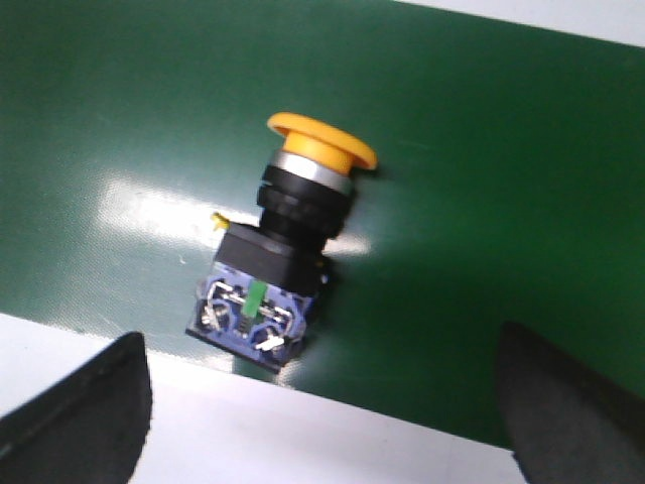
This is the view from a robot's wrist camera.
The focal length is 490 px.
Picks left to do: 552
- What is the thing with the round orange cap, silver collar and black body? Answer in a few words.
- A mushroom-head push-button switch
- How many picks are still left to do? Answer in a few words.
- 552 picks
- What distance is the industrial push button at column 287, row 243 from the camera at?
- It's 15.9 cm away.
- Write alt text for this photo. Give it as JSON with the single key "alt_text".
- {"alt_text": "A push-button switch with an orange mushroom-shaped cap lies on its side on a dark green surface, with two dark gripper fingers at the lower corners."}
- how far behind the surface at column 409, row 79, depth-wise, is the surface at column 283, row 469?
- Close to 6.1 cm.
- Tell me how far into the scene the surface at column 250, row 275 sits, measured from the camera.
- That's 15.7 cm.
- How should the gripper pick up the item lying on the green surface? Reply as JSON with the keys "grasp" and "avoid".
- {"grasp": "Close the jaws gently across the black middle section", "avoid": "Pressing on the orange cap or squeezing the exposed metal contacts"}
